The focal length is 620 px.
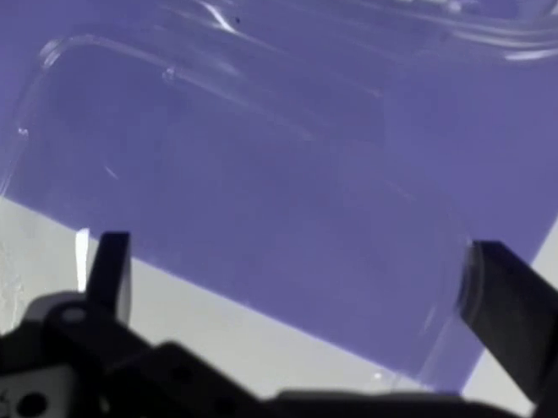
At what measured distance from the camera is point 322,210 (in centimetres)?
25.2

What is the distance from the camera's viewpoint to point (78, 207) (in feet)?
0.912

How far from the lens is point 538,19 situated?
220 millimetres

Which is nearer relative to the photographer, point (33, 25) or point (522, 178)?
point (522, 178)

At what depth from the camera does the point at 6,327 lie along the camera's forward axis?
308mm

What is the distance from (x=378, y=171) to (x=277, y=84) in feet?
0.166

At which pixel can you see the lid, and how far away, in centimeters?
[232,161], 25.5 centimeters

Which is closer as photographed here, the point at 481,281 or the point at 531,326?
the point at 531,326

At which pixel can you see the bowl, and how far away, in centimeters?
[553,35], 22.0 centimeters

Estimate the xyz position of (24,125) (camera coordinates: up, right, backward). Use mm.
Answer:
(39, -117, -273)

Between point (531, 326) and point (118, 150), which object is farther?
point (118, 150)

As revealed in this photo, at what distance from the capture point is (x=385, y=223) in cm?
24.8

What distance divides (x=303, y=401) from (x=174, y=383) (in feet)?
0.072

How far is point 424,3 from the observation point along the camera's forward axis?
22.5 centimetres

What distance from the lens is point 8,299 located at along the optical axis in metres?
0.302

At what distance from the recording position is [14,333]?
112 mm

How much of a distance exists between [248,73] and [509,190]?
0.342 ft

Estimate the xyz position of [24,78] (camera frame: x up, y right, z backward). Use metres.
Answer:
(0.059, -0.115, -0.266)

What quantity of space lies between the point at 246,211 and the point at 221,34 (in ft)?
0.239
